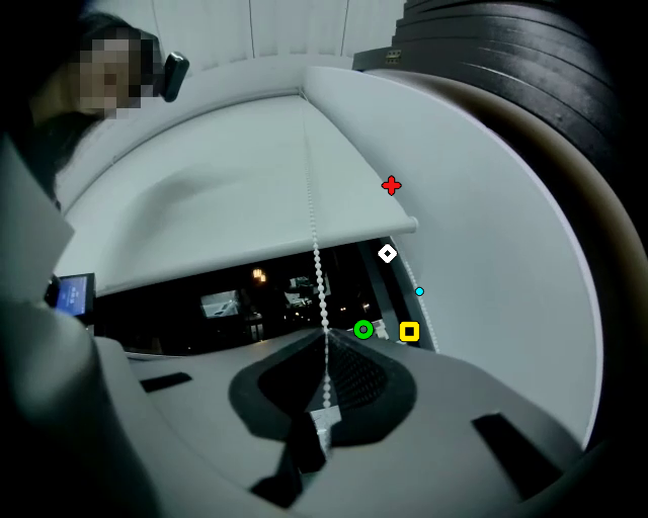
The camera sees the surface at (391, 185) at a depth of 28 centimetres.
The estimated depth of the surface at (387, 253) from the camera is 30 centimetres.
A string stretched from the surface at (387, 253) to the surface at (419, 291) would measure 10 centimetres.
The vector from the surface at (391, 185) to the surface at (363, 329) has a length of 28 centimetres.
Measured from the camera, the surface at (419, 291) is 25 centimetres away.
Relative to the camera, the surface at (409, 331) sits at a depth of 25 centimetres.
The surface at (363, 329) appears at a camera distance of 26 centimetres.
